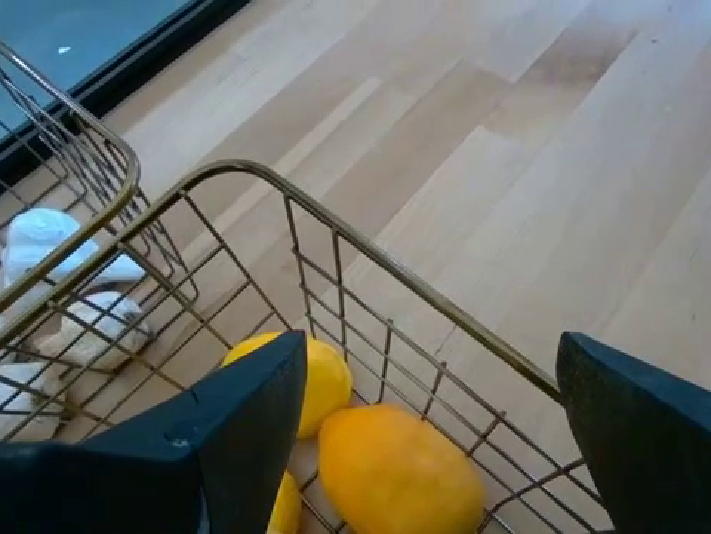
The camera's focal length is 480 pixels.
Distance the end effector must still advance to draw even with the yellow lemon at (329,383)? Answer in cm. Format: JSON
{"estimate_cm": 10}
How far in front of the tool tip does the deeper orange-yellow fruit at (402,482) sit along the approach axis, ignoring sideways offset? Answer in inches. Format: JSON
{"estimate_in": 2}
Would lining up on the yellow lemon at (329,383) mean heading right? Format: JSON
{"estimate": false}
